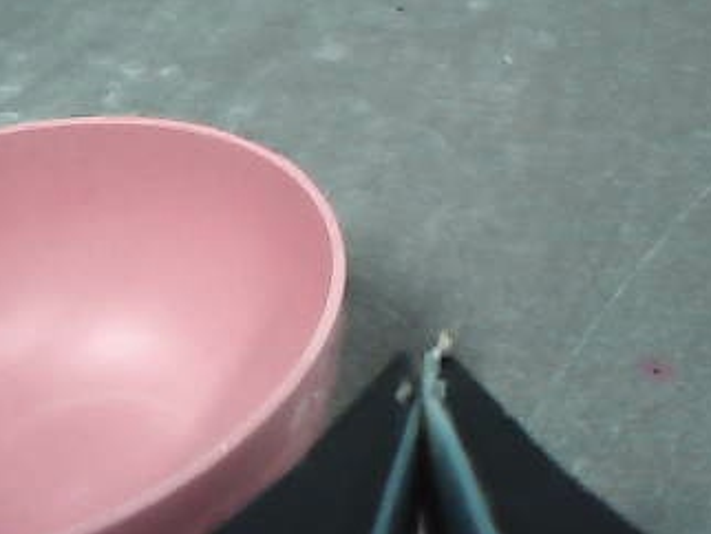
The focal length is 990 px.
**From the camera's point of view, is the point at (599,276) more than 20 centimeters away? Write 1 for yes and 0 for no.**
1

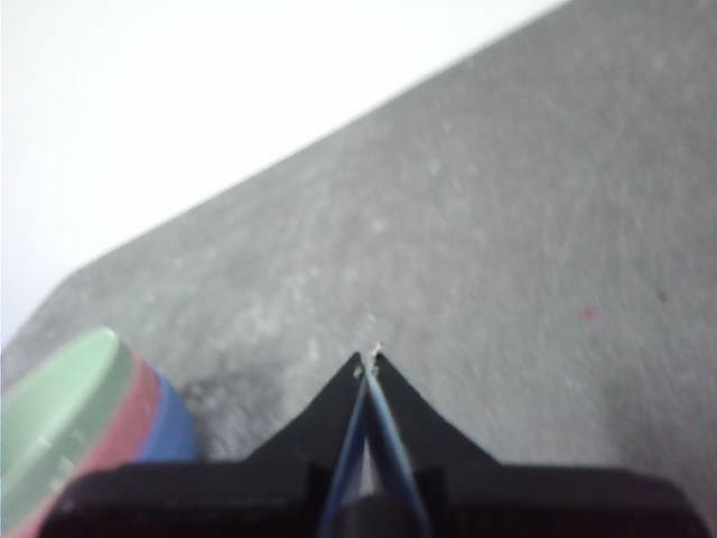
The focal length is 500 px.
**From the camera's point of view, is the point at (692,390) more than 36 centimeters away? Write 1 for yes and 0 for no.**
0

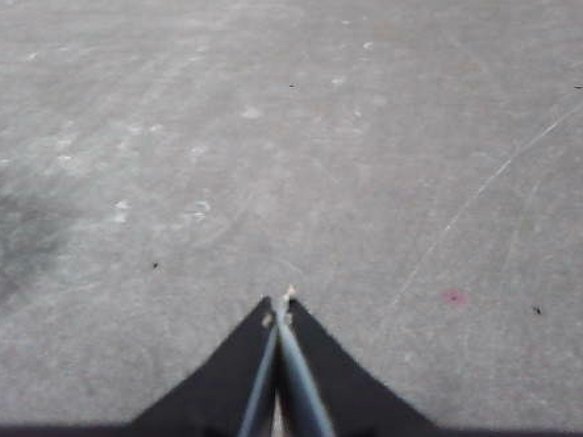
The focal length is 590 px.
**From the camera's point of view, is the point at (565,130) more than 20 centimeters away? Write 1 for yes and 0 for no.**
1

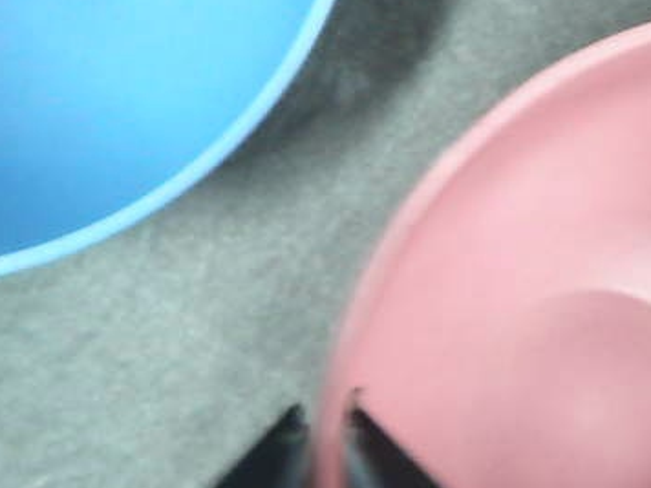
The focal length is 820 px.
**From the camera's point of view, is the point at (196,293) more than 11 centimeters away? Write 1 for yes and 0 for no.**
1

